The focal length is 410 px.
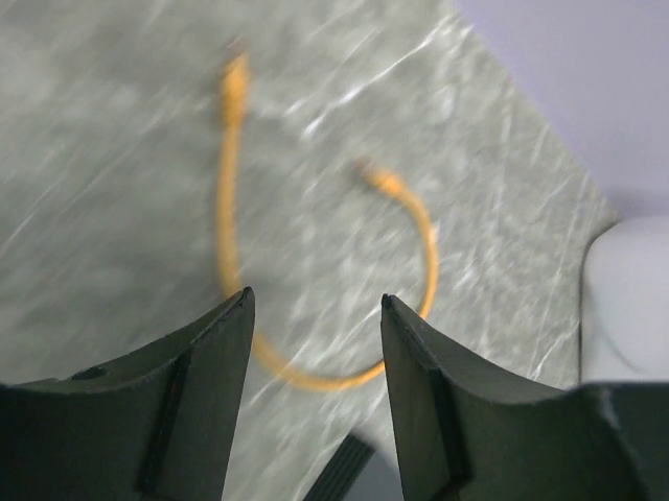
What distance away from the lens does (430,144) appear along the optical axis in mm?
314

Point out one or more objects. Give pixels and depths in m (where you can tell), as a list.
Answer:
- loose orange cable (225, 209)
- plug (386, 183): 0.274 m

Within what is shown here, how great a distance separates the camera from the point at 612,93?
39.1 cm

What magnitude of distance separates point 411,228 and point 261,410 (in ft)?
0.541

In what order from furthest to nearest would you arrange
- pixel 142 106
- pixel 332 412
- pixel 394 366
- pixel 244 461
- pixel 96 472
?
pixel 332 412 > pixel 244 461 > pixel 142 106 > pixel 394 366 > pixel 96 472

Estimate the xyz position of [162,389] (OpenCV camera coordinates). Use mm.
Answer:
(-30, 24, 72)

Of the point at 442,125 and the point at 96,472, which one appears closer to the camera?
the point at 96,472

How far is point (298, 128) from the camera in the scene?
0.760 feet

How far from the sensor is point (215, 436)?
10.4 cm

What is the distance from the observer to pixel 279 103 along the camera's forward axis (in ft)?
0.728

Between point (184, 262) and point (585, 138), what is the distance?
482 mm

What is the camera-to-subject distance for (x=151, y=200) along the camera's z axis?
0.182 meters

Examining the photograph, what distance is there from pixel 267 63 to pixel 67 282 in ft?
0.469

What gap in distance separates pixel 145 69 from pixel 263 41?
0.066 m

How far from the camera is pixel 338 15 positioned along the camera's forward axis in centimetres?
24.4

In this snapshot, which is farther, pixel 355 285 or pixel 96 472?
pixel 355 285

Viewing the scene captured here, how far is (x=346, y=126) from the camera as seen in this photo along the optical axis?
256 millimetres

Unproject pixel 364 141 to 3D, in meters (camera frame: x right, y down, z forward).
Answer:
(0.020, -0.073, 0.267)
